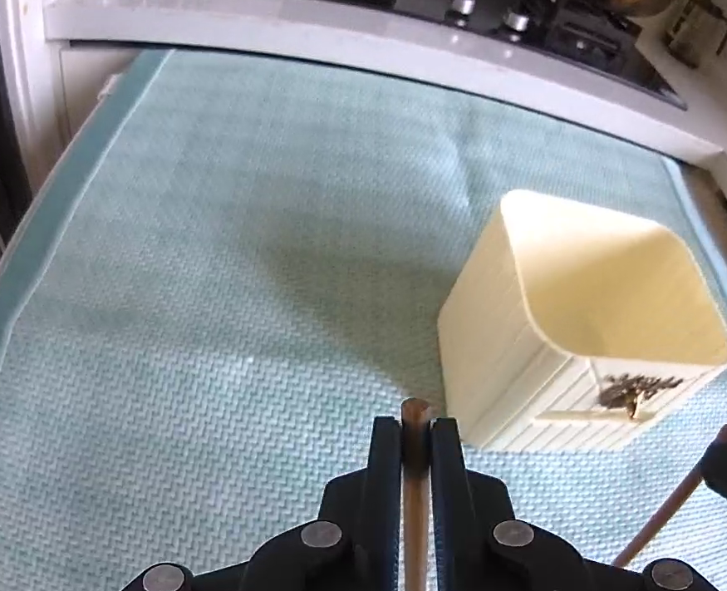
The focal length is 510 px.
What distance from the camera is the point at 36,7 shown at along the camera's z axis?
49.3cm

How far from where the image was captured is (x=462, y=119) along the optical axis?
0.595 m

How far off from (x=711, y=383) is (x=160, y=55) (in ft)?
2.394

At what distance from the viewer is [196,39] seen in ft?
1.875

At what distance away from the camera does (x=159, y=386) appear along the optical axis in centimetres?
31.7

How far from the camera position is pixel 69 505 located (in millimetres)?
256

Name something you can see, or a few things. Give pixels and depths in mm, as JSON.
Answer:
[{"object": "teal mat", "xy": [164, 334], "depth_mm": 340}]

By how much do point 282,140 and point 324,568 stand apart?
0.480 metres

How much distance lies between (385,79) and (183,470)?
51.6 cm

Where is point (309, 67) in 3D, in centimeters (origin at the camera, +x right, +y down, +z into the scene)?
(-7.1, -28.2, 59.4)

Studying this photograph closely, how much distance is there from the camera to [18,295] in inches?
12.98

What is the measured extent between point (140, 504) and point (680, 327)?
379 mm

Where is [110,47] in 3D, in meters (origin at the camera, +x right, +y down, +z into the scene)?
(-0.353, -0.336, 0.585)

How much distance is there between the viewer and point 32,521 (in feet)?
0.797

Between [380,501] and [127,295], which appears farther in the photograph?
[127,295]

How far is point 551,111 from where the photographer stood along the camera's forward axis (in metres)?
0.643

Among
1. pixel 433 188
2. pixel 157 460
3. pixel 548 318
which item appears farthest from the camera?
pixel 433 188

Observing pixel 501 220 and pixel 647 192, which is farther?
pixel 647 192
